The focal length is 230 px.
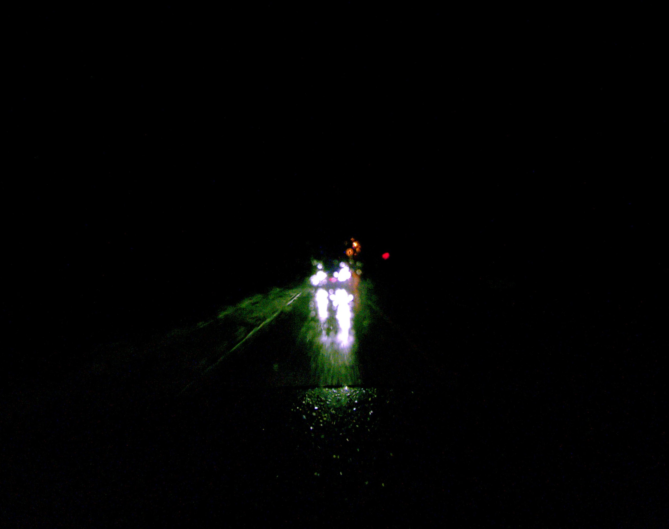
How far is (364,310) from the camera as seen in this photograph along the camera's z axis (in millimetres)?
8334

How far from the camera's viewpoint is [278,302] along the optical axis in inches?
389

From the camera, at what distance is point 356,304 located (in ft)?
32.0

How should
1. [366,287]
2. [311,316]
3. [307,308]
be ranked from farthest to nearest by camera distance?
[366,287], [307,308], [311,316]

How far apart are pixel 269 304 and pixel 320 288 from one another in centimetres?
713

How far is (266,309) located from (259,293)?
372 centimetres

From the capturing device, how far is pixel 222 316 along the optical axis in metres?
6.93

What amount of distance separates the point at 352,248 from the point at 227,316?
2606 inches

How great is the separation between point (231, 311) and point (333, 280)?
954 cm

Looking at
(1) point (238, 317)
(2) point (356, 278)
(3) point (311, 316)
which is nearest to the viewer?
(1) point (238, 317)

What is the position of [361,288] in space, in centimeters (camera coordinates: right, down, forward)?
(177, 146, 1601)

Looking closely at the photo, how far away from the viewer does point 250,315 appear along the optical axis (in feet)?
24.2

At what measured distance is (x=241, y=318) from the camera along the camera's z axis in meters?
6.95

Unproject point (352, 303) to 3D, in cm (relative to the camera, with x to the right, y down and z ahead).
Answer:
(70, 153, 997)

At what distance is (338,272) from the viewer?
721 inches

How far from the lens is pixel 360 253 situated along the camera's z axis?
2716 inches

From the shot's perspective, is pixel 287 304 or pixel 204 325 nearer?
pixel 204 325

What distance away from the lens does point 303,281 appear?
846 inches

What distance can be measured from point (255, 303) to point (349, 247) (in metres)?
64.2

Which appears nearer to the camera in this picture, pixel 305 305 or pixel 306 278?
pixel 305 305

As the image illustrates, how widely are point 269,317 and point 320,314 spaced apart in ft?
5.69

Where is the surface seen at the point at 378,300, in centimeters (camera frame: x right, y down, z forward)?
(194, 152, 1077)

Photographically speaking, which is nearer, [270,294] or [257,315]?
[257,315]
